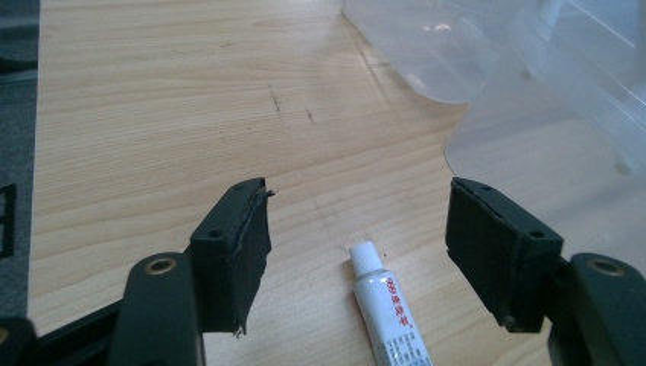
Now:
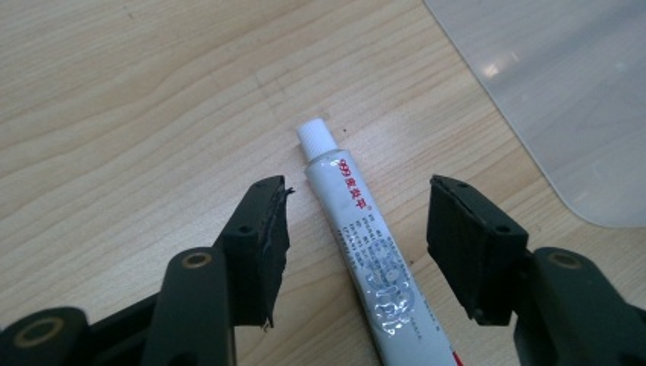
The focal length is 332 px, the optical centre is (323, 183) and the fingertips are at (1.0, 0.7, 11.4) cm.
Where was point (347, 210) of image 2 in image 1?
[391, 325]
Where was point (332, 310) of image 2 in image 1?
out of view
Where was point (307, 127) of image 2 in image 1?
[359, 247]
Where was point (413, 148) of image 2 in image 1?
[442, 280]
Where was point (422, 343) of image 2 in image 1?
out of view
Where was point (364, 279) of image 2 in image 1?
out of view
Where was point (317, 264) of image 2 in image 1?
out of view
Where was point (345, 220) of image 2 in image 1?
[389, 334]
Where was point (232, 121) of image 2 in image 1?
[291, 232]
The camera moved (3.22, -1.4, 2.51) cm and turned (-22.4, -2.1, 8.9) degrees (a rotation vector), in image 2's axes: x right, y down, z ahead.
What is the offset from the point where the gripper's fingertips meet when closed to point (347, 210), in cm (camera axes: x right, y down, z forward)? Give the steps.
Match in image 1: (391, 325)
Lens distortion: small
With the camera's turn undone = (391, 325) rotated by (22.4, 2.1, -8.9) degrees = (408, 176)
Shift in x = 408 - 347 = 61 px
Pixels from centre = 408 - 323 = 85 px
Depth = (focal length * move right - pixels from centre * move ahead) / shift = (332 * 3.22 - 85 * 2.51) / 61 = (1069.04 - 213.35) / 61 = 855.69 / 61 = 14.0 cm
Right of the camera = (x - centre x) * depth / focal length = (347 - 323) * 14.0 / 332 = 1.0 cm
Down from the camera = (y - centre y) * depth / focal length = (210 - 183) * 14.0 / 332 = 1.1 cm
Offset = (right, down, depth) - fingertips = (1.0, 1.1, 14.0) - (1.0, 0.7, 11.4) = (0.0, 0.4, 2.6) cm
Between the fingers? no
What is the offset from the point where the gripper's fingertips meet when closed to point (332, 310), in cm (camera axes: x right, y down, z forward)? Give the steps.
Match in image 1: out of view, so can't triangulate
Estimated depth: about 14.5 cm
Right of the camera = (x - centre x) * depth / focal length = (332 - 323) * 14.5 / 332 = 0.4 cm
Down from the camera = (y - centre y) * depth / focal length = (310 - 183) * 14.5 / 332 = 5.5 cm
Offset = (right, down, depth) - fingertips = (0.4, 5.5, 14.5) - (1.0, 0.7, 11.4) = (-0.6, 4.8, 3.1) cm
Between the fingers? no
